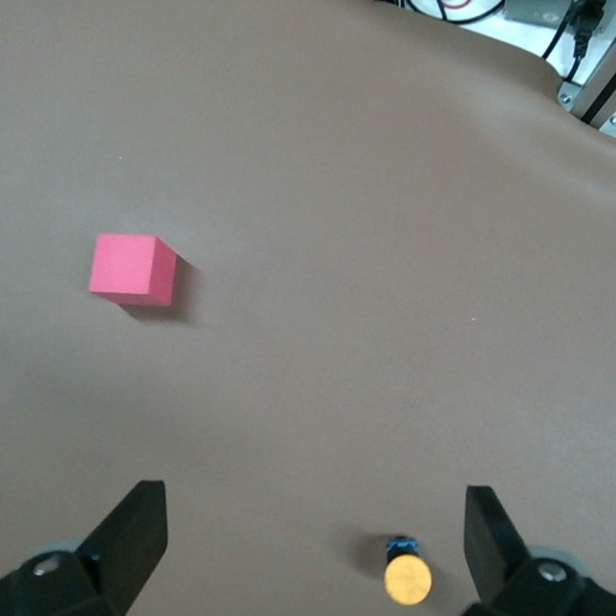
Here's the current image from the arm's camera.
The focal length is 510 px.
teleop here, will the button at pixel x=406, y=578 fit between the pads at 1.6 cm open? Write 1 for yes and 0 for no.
0
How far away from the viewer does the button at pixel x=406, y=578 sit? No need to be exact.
16 in
